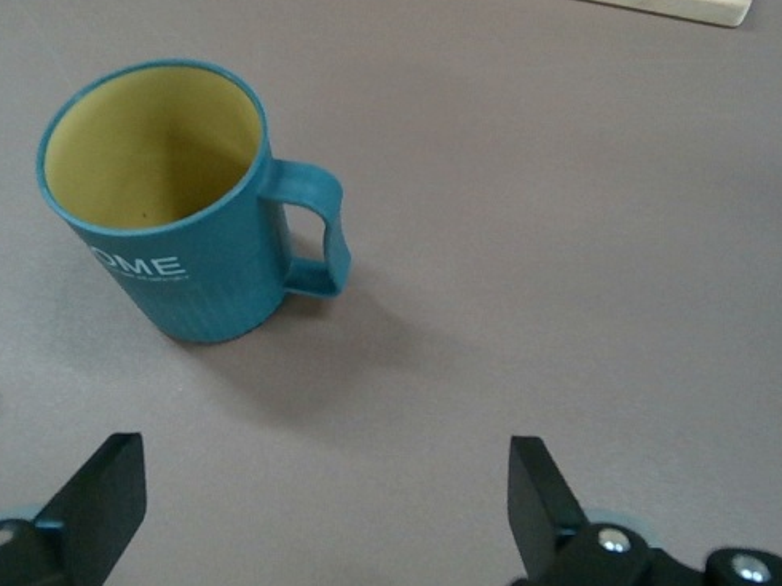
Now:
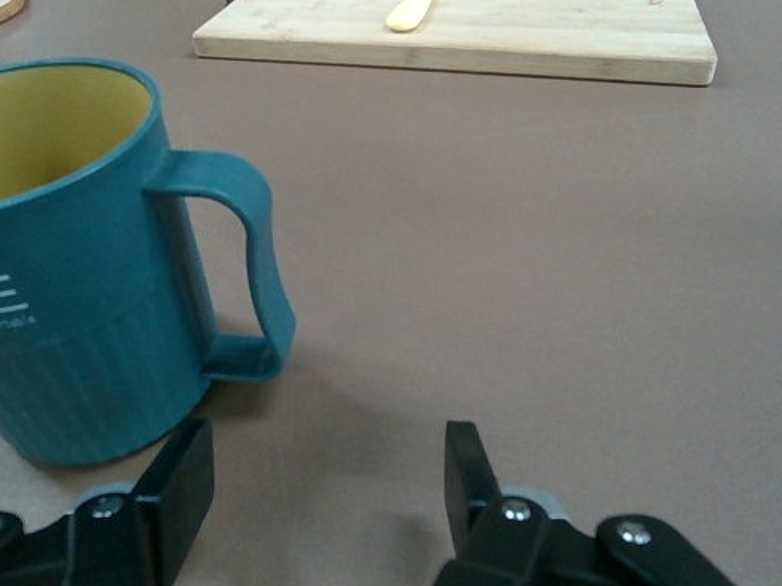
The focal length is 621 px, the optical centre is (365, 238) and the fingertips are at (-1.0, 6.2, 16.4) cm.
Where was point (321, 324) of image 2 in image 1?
[367, 247]
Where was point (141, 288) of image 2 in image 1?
[251, 252]
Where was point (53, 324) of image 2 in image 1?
[198, 278]
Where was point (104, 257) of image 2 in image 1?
[232, 242]
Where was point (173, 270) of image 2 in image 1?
[270, 236]
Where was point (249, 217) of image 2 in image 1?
[327, 216]
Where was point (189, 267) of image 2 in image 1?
[279, 226]
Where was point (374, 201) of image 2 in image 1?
[416, 133]
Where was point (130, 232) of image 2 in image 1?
[248, 224]
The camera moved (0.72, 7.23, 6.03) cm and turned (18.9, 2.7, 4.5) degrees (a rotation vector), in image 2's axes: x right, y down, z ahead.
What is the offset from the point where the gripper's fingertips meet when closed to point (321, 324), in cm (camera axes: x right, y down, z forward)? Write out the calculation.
In image 1: (367, 247)
Lens distortion: small
With the camera's turn undone = (367, 247) rotated by (-18.9, -2.7, -4.5) degrees = (346, 462)
Parallax in y = 462 - 324 = 138 px
Pixels from centre = 462 - 238 = 224 px
Depth = (focal length * move down - pixels from centre * move ahead) / parallax = (621 * 7.23 - 224 * 6.03) / 138 = (4489.83 - 1350.72) / 138 = 3139.11 / 138 = 22.7 cm
Right of the camera = (x - centre x) * depth / focal length = (321 - 365) * 22.7 / 621 = -1.6 cm
Down from the camera = (y - centre y) * depth / focal length = (324 - 238) * 22.7 / 621 = 3.1 cm
Offset = (right, down, depth) - fingertips = (-1.6, 3.1, 22.7) - (-1.0, 6.2, 16.4) = (-0.6, -3.1, 6.3) cm
Would the fingertips close on that exact spot? no
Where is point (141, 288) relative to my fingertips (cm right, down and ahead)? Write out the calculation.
In image 1: (251, 252)
Lens distortion: small
With the camera's turn undone = (251, 252) rotated by (-18.9, -2.7, -4.5) degrees = (221, 479)
Parallax in y = 479 - 288 = 191 px
Pixels from centre = 479 - 238 = 241 px
Depth = (focal length * move down - pixels from centre * move ahead) / parallax = (621 * 7.23 - 241 * 6.03) / 191 = (4489.83 - 1453.23) / 191 = 3036.6 / 191 = 15.9 cm
Right of the camera = (x - centre x) * depth / focal length = (141 - 365) * 15.9 / 621 = -5.7 cm
Down from the camera = (y - centre y) * depth / focal length = (288 - 238) * 15.9 / 621 = 1.3 cm
Offset = (right, down, depth) - fingertips = (-5.7, 1.3, 15.9) - (-1.0, 6.2, 16.4) = (-4.7, -4.9, -0.5) cm
Would the fingertips close on that exact spot? no
